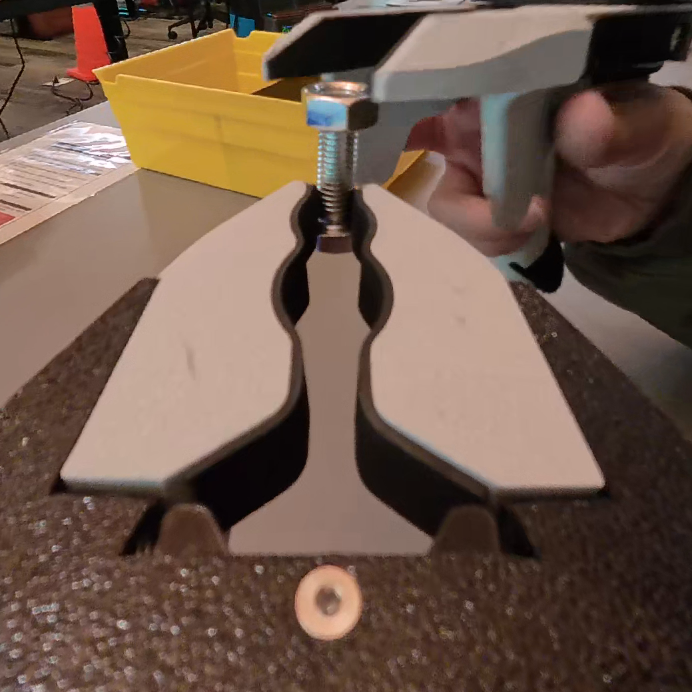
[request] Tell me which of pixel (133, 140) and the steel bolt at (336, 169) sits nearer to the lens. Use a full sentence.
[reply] Of pixel (133, 140) and the steel bolt at (336, 169), the lower depth value goes to the steel bolt at (336, 169).
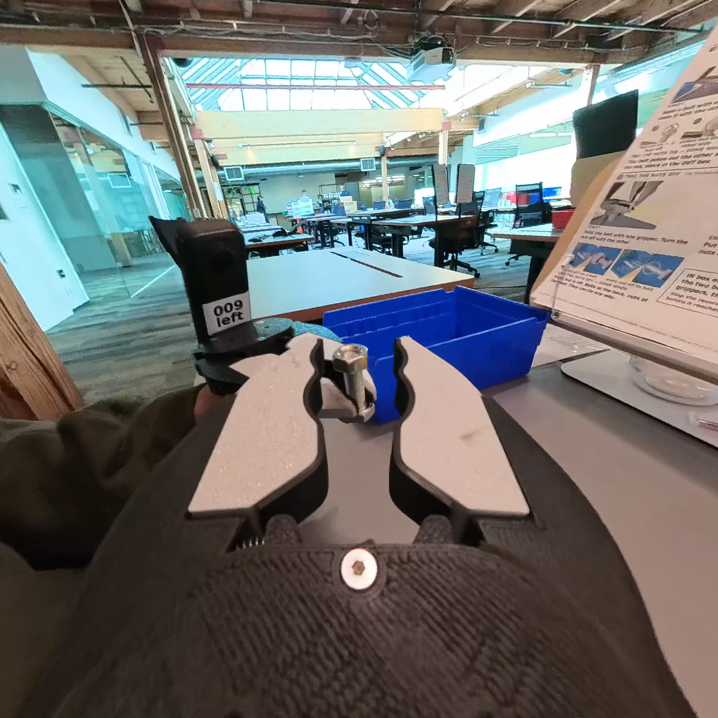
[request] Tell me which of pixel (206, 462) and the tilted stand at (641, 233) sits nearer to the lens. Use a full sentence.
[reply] Of pixel (206, 462) and the tilted stand at (641, 233), the lower depth value goes to pixel (206, 462).
